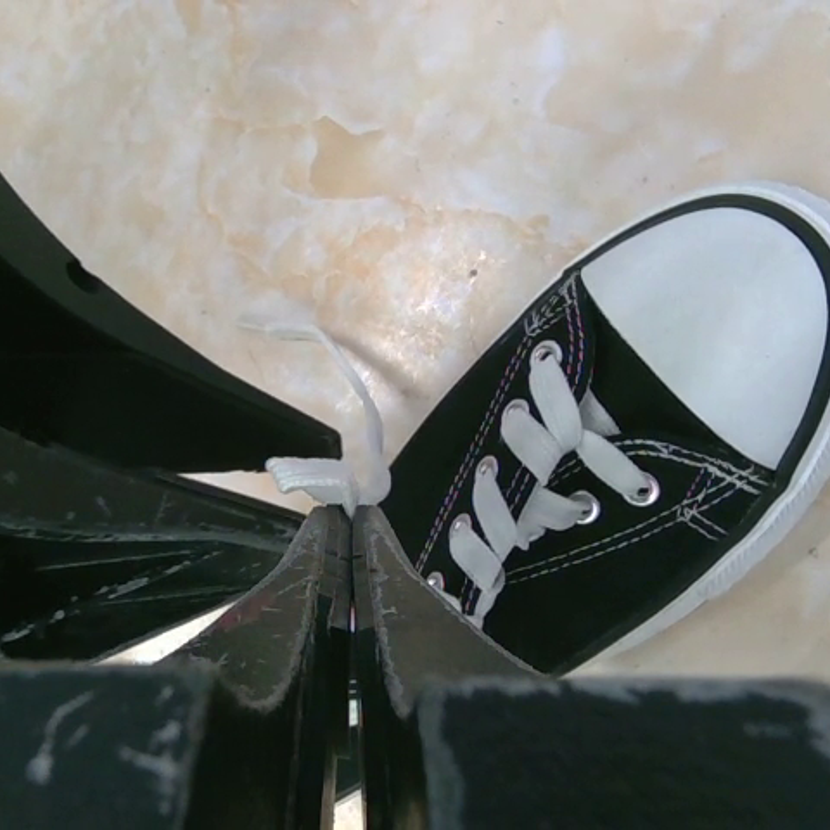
Q1. Lateral shift needed to align the end effector with the sneaker at (611, 467), in mm? Number only. Use signs: + is right.
A1. +65

Q2. By how much should the gripper move forward to bring its tips level with the sneaker at (611, 467), in mm? Number only.
A2. 32

